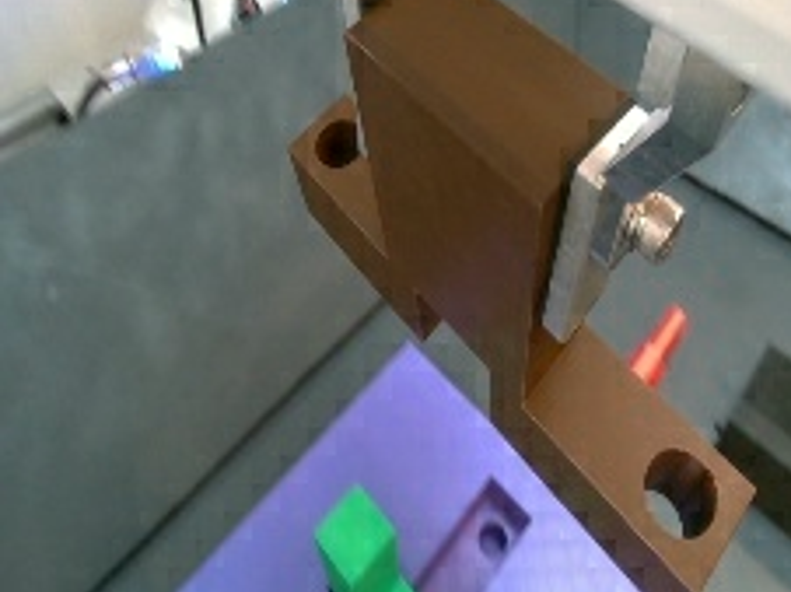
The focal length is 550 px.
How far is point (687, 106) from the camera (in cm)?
9.0
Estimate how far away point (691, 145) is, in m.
0.09
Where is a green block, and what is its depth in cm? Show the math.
Pixel: (355, 544)
Endpoints: (325, 523), (389, 587)
Apparent span = sqrt((389 - 325)^2 + (587 - 523)^2) = 91 px
Actual span: about 4.7 cm
Distance from the camera = focal length * actual span / apparent span = 550 * 4.7 / 91 = 28.4 cm
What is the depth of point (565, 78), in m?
0.12
